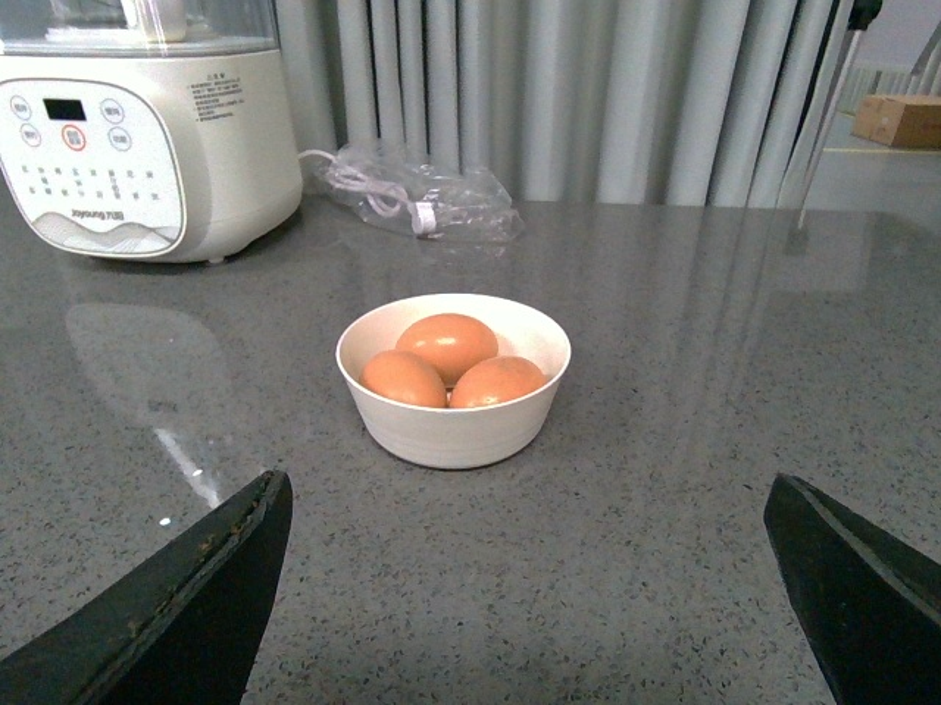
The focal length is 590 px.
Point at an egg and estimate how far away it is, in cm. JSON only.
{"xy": [505, 378], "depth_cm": 27.9}
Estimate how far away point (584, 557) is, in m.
0.240
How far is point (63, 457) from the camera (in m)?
0.291
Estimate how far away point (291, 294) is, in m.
0.462
